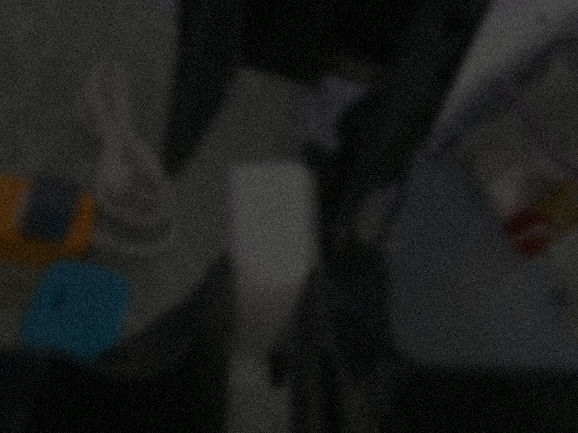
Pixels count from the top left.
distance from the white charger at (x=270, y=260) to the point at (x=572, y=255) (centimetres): 123
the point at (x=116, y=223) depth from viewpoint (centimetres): 37
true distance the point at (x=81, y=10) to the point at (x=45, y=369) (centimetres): 61
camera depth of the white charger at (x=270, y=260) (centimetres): 14
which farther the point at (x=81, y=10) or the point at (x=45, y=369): point at (x=81, y=10)
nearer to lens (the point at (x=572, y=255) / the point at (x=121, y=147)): point at (x=121, y=147)
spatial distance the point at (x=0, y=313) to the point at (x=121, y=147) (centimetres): 17
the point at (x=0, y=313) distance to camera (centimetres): 28
